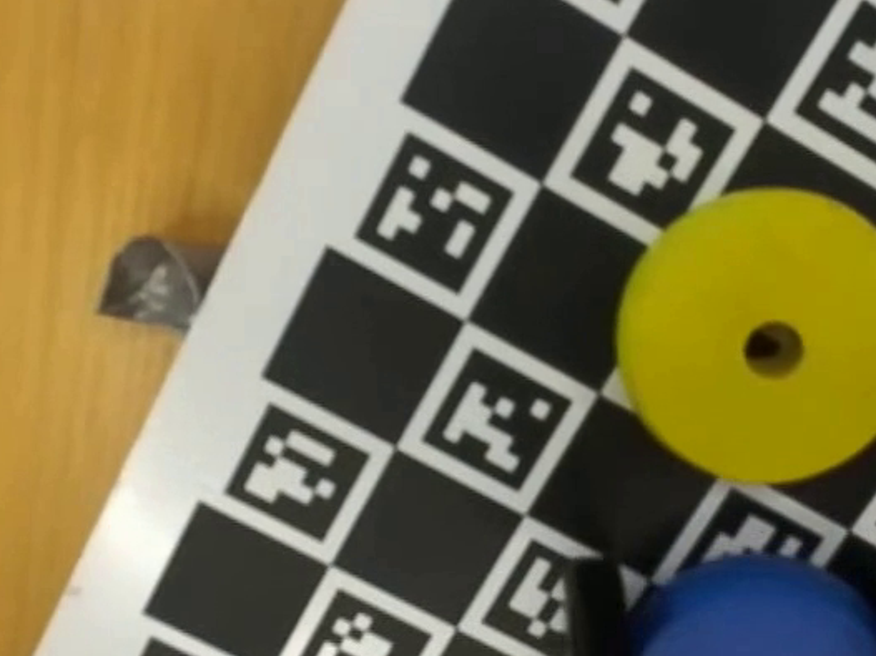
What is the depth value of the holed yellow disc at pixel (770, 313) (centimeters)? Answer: roughly 14.8 cm
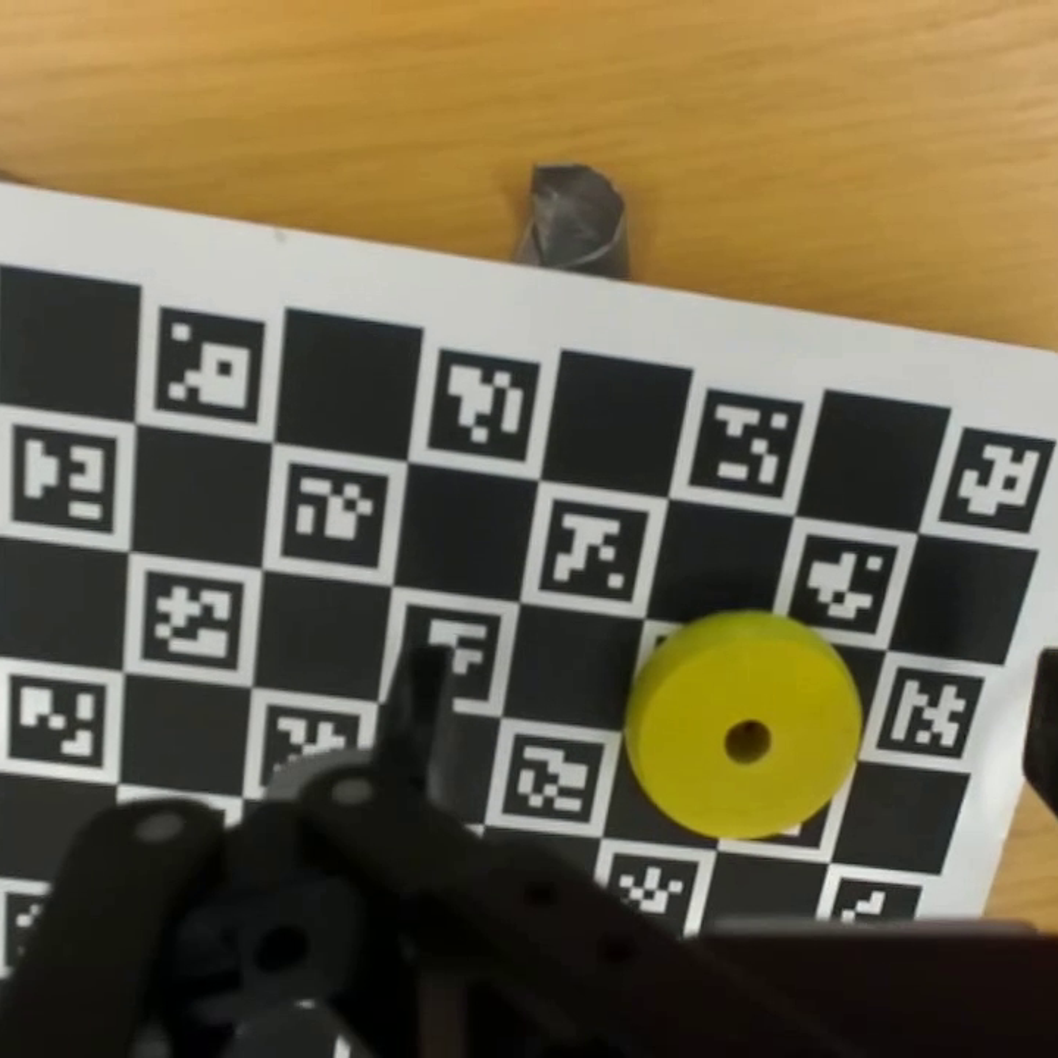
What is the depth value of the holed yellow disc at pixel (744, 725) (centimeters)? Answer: roughly 17.2 cm
